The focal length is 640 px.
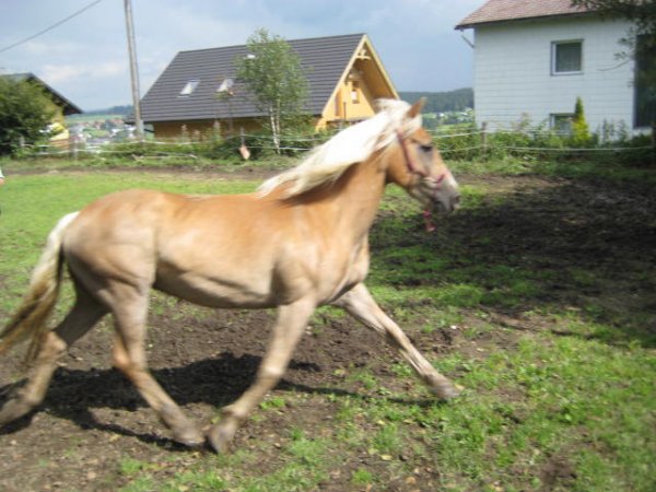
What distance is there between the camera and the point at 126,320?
152 inches

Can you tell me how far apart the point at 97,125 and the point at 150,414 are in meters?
61.2

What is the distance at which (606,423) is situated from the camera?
400 centimetres

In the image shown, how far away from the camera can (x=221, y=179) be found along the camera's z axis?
1642cm

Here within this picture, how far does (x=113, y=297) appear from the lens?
3852mm

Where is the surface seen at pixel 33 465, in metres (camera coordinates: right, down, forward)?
(-1.75, 1.30, 3.82)

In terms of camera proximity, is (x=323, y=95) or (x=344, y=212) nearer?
(x=344, y=212)

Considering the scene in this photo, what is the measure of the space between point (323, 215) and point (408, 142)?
74cm

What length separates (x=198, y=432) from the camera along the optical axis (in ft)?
13.1

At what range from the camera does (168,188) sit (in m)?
15.1

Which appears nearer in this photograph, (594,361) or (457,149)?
(594,361)

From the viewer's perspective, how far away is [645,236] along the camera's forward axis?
28.9 ft

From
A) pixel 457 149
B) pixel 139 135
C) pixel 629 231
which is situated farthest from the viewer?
pixel 139 135

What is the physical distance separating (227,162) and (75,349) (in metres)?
15.0

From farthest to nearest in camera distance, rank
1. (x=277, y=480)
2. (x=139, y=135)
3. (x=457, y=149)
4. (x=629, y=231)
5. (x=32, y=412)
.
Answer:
(x=139, y=135)
(x=457, y=149)
(x=629, y=231)
(x=32, y=412)
(x=277, y=480)

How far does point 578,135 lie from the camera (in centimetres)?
1764

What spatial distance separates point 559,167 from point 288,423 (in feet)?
40.5

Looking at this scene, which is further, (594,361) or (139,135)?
(139,135)

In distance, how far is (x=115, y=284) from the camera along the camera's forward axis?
381 centimetres

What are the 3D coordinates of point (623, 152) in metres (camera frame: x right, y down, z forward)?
(7.22, -2.28, 15.70)

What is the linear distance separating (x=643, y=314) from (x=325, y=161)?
3534 millimetres

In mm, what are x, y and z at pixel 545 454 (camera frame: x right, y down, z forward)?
(1278, 1227, 3787)

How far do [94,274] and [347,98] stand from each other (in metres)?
28.8
